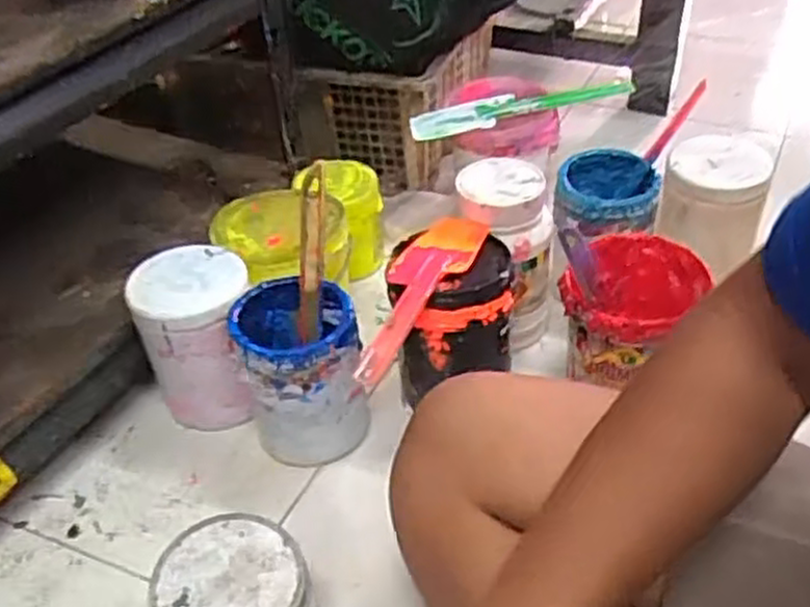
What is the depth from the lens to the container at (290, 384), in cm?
70.2
